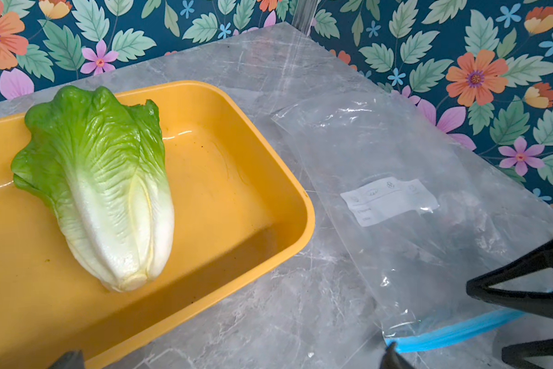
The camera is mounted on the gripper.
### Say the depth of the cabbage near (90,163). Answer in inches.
From the lens, the cabbage near (90,163) is about 10.4 in away.

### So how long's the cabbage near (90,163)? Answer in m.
The overall length of the cabbage near (90,163) works out to 0.173 m.

